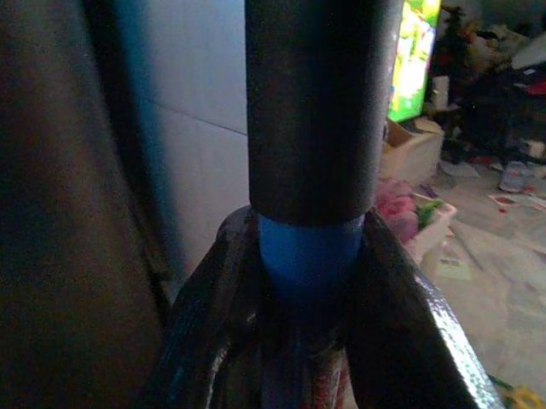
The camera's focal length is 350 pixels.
In camera coordinates, point (531, 302) has a depth of 106 cm.
The estimated depth of point (359, 282) from the camera is 7 cm.
From point (128, 25) to point (323, 172) it is 62 cm.
